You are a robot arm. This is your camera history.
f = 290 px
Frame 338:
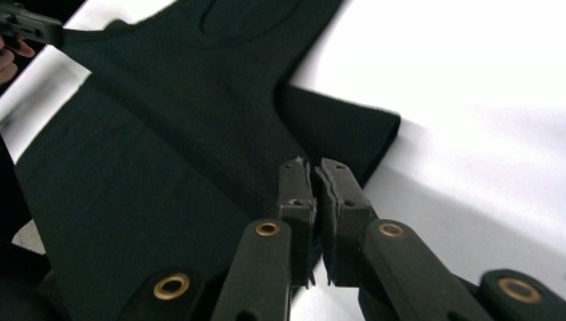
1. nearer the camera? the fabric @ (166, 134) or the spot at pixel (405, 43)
The spot at pixel (405, 43).
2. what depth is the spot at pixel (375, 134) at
14.6 centimetres.
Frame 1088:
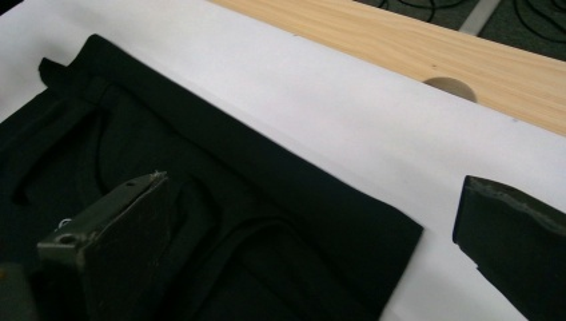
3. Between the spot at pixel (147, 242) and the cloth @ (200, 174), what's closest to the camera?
The spot at pixel (147, 242).
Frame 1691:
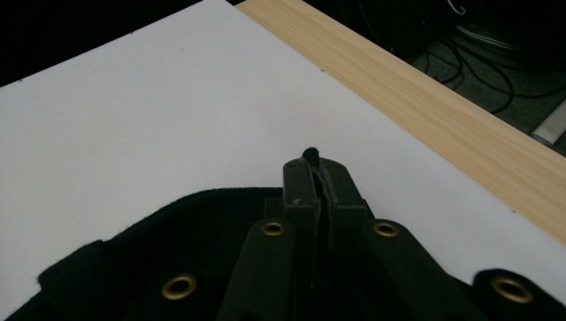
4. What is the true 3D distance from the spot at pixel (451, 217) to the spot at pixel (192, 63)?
28.2 centimetres.
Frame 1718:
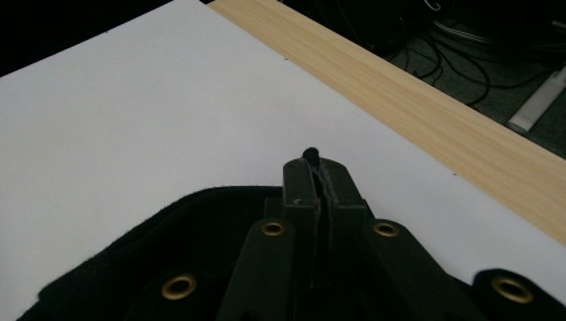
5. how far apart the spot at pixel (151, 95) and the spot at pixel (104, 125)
5.2 centimetres.
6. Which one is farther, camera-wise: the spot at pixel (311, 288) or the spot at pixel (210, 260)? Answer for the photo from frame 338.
The spot at pixel (210, 260).
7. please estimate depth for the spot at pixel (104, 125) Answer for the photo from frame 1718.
27.7 centimetres.
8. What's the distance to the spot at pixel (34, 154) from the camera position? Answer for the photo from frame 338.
33.4 centimetres.
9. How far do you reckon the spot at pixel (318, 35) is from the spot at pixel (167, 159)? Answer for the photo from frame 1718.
25.0 centimetres.
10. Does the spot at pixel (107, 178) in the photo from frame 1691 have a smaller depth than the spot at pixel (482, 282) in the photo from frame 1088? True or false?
False.
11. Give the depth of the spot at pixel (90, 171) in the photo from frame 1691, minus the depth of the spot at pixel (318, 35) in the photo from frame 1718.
-13.2 centimetres.
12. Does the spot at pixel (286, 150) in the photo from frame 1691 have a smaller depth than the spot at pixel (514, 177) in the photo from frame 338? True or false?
False.
